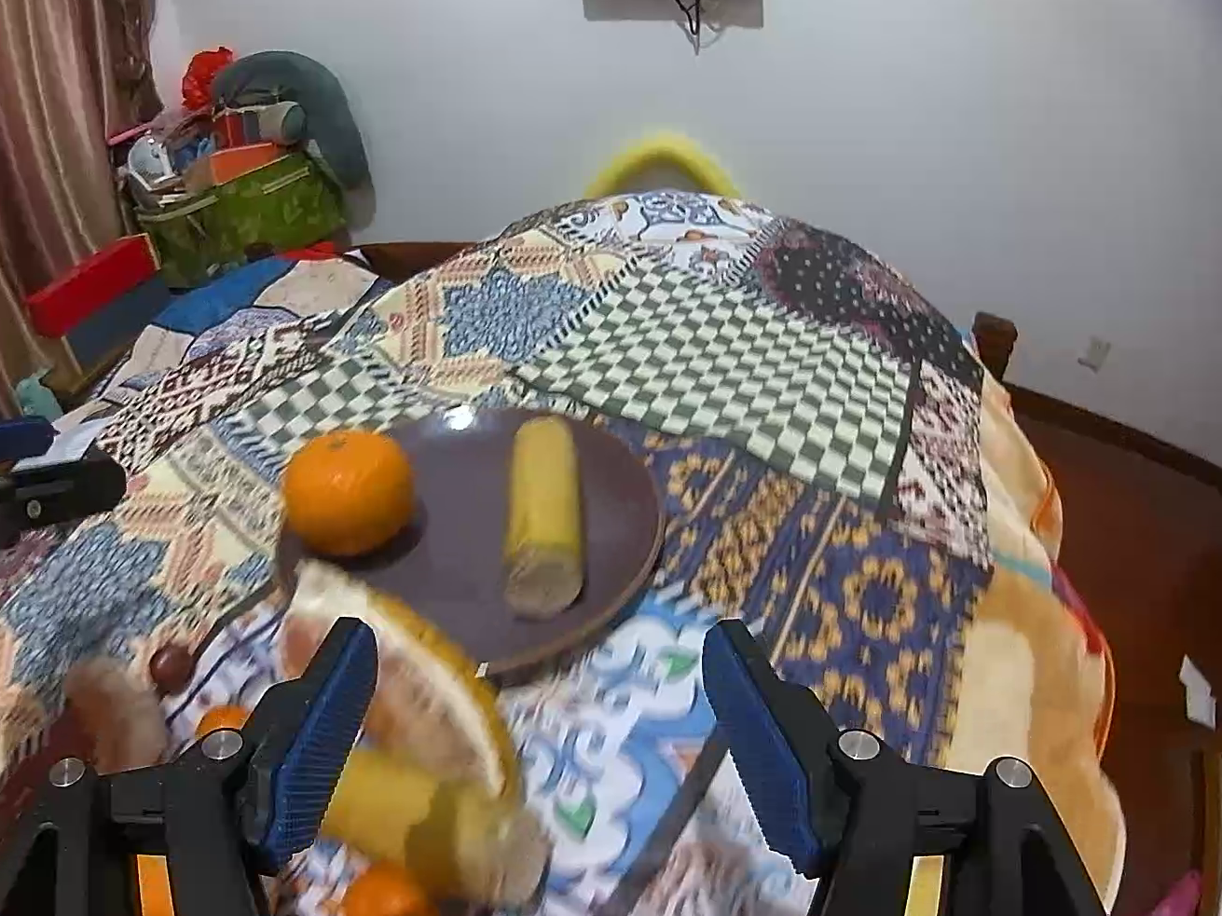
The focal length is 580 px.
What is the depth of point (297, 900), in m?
0.154
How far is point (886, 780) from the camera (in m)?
0.062
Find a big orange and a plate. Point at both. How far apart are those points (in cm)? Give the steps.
Big orange: at (348, 486), depth ≈ 25.3 cm
Plate: at (446, 567), depth ≈ 26.9 cm
Gap in the image plane ≈ 5.8 cm
Depth gap = 26.9 - 25.3 = 1.6 cm
Total distance = sqrt(gap in the image plane^2 + depth gap^2) = sqrt(5.8^2 + 1.6^2) = 6.0 cm
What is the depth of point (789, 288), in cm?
45.9
